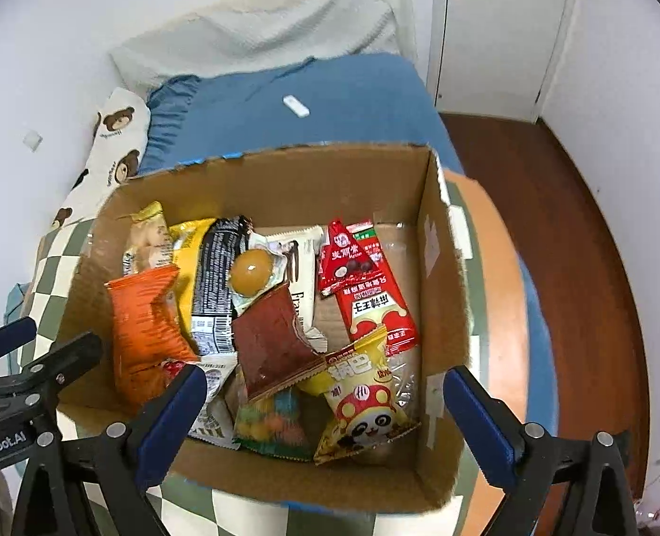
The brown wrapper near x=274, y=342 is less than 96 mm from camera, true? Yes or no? no
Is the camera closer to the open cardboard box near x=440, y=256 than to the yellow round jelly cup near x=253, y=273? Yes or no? yes
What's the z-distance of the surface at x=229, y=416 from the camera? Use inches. Estimated at 8.8 in.
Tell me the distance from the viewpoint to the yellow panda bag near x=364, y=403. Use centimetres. Maybe 18.3 cm.
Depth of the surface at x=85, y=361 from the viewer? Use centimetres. Somewhere near 10.1 cm.
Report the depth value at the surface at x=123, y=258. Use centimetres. Estimated at 26.1 cm.
